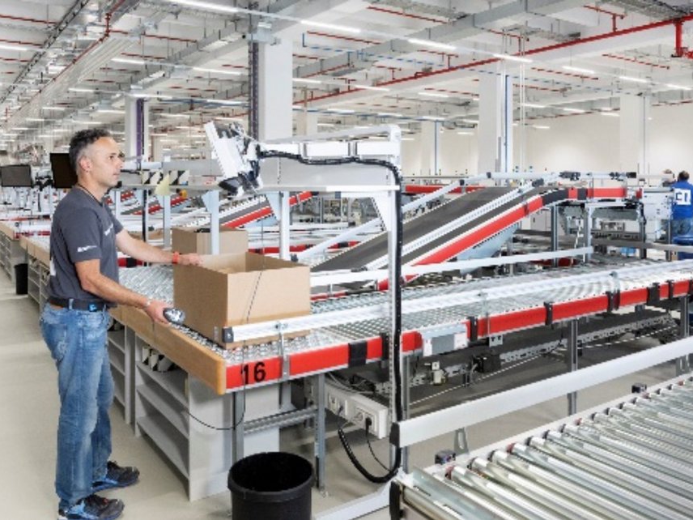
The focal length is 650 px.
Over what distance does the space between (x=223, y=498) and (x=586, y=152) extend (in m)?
21.3

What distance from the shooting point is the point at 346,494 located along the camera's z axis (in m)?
3.15

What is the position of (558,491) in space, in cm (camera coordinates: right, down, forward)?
(46, 51, 144)

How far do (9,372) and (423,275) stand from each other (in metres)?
3.32

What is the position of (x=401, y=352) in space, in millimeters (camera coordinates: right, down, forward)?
(236, 403, 2822)

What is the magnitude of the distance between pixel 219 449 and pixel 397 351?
3.56ft

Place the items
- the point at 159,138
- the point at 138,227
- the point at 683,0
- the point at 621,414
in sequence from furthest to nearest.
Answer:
1. the point at 159,138
2. the point at 683,0
3. the point at 138,227
4. the point at 621,414

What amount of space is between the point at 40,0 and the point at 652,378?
8.93m

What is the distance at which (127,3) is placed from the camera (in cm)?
765

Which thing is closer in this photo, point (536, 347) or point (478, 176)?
point (536, 347)

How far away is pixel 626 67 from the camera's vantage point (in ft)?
50.4

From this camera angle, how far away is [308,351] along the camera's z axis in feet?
8.67

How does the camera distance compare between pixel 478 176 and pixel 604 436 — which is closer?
pixel 604 436

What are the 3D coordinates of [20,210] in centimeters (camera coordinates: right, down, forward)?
(-640, -96, 1239)

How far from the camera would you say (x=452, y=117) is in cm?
2108

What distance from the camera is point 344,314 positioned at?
2.82m

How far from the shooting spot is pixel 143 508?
298 centimetres

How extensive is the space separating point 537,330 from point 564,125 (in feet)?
62.7

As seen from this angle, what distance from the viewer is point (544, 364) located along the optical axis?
18.0 feet

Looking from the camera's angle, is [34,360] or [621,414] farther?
[34,360]

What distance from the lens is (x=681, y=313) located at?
15.5 feet

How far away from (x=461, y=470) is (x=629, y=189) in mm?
5170

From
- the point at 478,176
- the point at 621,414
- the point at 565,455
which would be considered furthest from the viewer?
the point at 478,176
